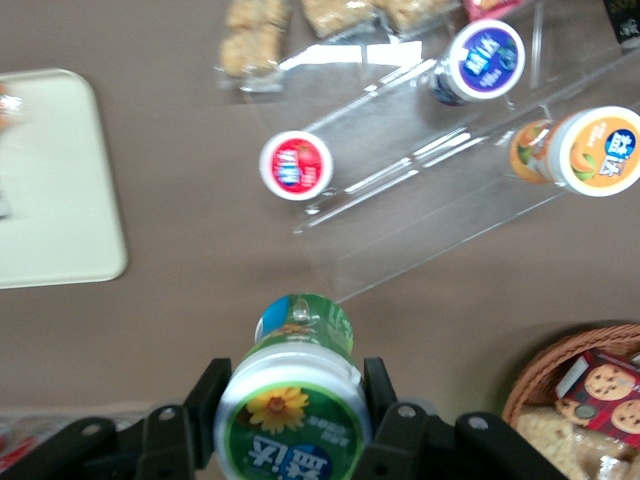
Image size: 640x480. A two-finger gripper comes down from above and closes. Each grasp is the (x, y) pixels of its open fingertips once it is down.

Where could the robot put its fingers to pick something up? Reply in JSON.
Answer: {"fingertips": [[294, 121], [307, 208]]}

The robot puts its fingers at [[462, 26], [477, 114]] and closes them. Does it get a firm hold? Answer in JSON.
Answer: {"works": true}

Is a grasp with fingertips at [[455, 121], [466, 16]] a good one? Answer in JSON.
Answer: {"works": true}

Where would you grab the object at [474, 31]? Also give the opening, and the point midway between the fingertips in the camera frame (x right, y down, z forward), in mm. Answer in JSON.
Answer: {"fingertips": [[448, 27], [497, 109]], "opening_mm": 77, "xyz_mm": [122, -140, 313]}

